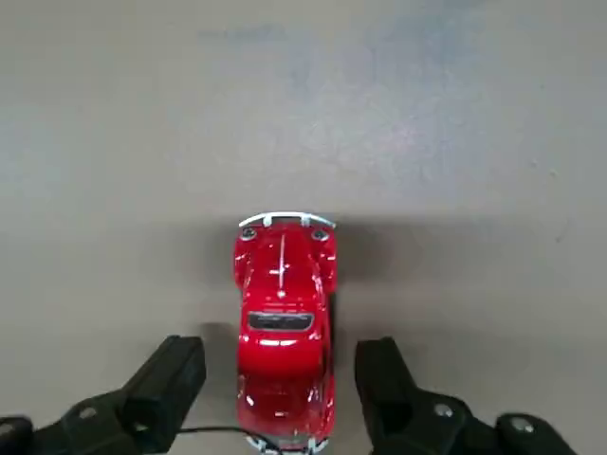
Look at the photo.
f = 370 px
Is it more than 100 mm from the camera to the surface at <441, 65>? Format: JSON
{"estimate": true}
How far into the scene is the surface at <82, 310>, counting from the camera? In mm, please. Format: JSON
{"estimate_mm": 188}
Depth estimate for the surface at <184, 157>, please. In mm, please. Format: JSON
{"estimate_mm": 175}
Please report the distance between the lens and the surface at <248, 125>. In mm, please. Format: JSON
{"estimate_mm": 171}
